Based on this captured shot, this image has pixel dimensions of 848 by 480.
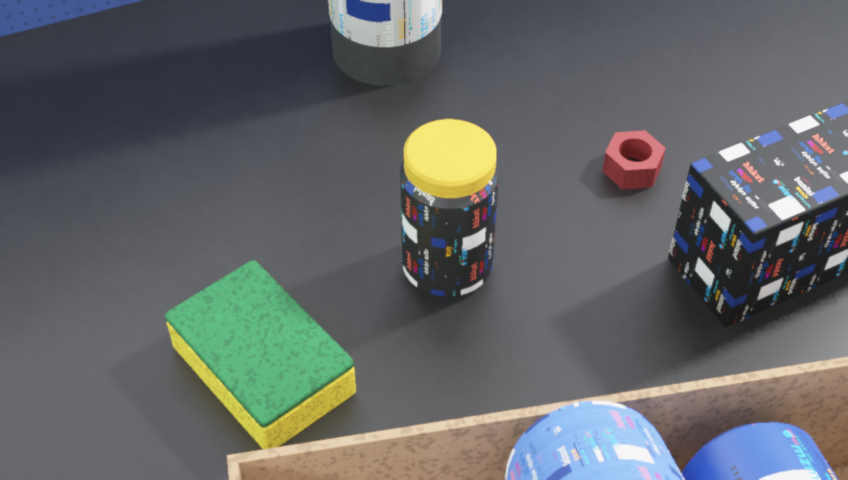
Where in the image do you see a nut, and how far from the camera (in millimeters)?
(633,149), 902 millimeters

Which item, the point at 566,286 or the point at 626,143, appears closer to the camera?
the point at 566,286

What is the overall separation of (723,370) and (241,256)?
335 millimetres

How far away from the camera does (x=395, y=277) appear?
32.86 inches

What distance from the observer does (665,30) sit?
3.291 ft

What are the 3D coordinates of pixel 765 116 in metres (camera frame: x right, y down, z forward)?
(0.263, -0.095, 0.937)

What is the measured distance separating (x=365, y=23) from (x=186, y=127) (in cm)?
15.8

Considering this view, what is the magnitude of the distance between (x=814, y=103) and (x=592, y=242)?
0.766 ft

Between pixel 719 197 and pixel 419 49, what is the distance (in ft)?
0.957

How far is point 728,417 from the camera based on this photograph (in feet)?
2.171

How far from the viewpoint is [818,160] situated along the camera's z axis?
2.534ft

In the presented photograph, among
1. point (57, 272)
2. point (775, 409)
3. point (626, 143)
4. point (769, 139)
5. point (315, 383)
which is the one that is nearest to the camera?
point (775, 409)

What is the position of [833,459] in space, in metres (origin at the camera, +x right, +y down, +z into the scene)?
(0.244, 0.131, 0.724)

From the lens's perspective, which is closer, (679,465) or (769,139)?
(679,465)

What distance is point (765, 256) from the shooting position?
76.0cm

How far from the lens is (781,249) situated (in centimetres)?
76.4

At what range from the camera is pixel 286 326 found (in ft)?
2.508

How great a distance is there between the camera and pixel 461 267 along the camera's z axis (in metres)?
0.795
